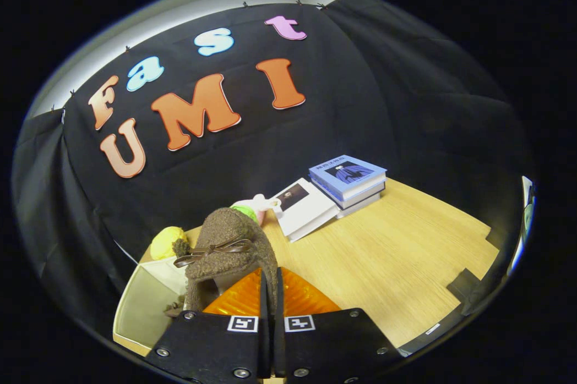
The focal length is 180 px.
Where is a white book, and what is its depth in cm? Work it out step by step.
Pixel: (305, 209)
Endpoints: (278, 223), (323, 193)
Apparent size = √((323 - 278)² + (223 - 193)²) = 54 px
Physical size ≈ 16.6 cm
Distance from the camera = focal length · physical size / apparent size = 180 · 16.6 / 54 = 55.3 cm
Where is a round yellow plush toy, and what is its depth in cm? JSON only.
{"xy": [170, 233], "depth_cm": 60.5}
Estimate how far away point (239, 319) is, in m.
0.06
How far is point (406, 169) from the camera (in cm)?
80.9
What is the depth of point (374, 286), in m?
0.25
